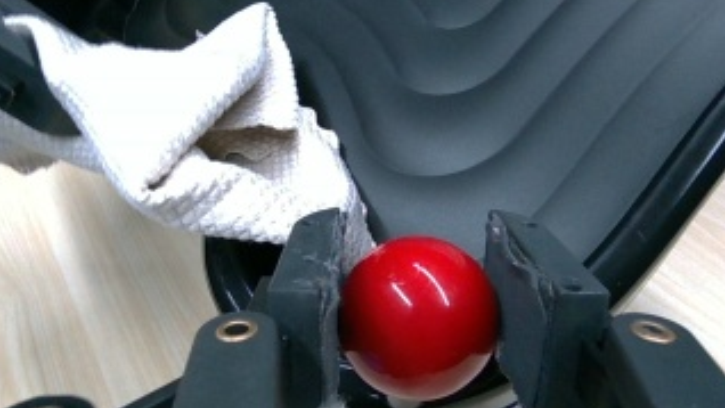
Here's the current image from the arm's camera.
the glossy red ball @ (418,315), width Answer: 3 centimetres
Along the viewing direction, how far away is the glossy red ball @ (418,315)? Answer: 8 centimetres
